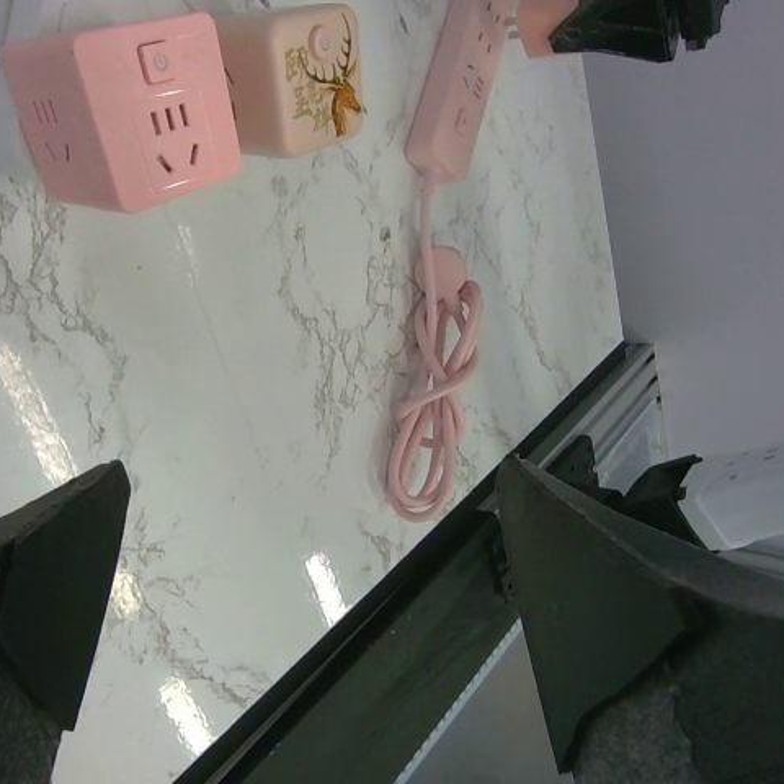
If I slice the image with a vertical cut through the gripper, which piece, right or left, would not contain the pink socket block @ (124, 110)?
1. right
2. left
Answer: 1
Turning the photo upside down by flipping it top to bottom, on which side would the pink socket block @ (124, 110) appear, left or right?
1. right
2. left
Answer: 2
